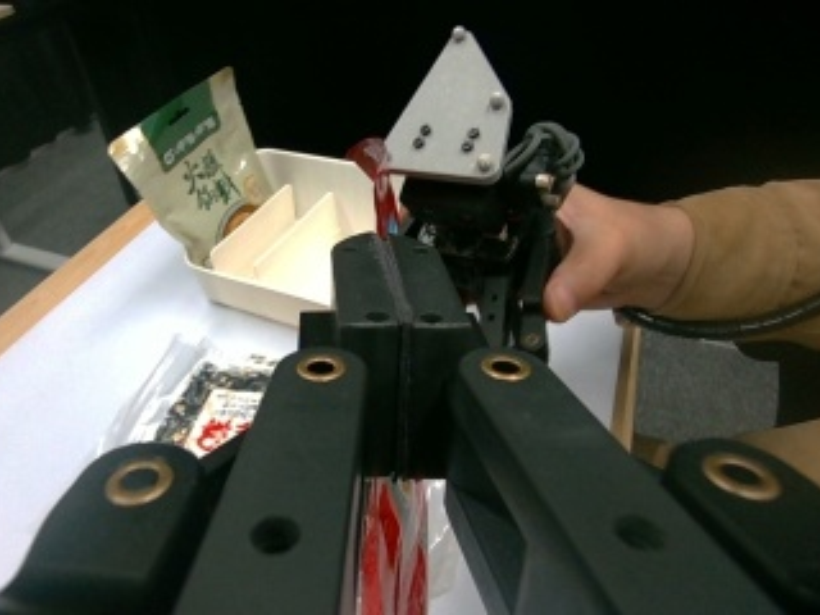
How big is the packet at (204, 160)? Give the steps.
True span ≈ 12.2 cm
Edges: (166, 106), (244, 216)
Span in pixels = √((244 - 166)² + (216 - 106)²) = 135 px
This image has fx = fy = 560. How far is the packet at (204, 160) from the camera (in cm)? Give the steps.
Depth = focal length × true span / span in pixels = 560 × 12.2 / 135 = 50.6 cm
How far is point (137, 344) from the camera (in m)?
0.495
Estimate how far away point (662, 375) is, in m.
1.266
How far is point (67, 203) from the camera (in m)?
2.046
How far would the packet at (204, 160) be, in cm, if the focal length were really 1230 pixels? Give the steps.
Depth = focal length × true span / span in pixels = 1230 × 12.2 / 135 = 111.2 cm
